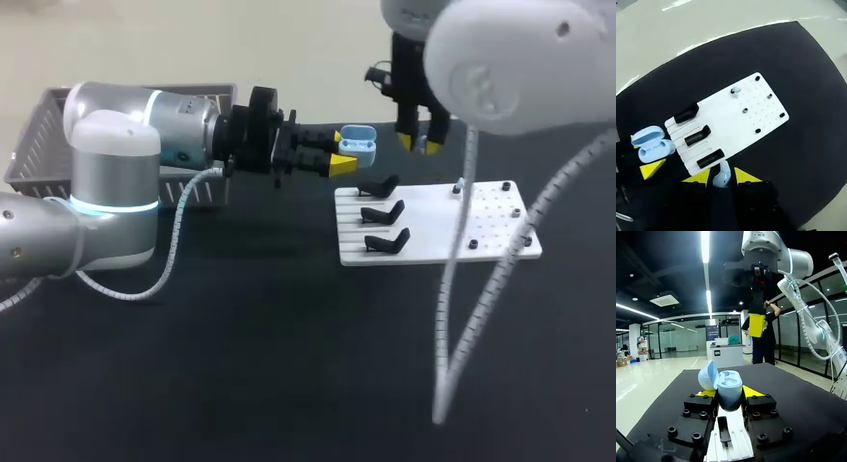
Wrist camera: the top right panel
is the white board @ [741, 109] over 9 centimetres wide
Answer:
yes
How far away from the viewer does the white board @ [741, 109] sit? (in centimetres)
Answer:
33.7 centimetres, roughly.
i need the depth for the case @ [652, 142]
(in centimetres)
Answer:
The case @ [652, 142] sits about 15.3 centimetres away.
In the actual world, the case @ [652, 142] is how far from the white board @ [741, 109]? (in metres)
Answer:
~0.233 metres
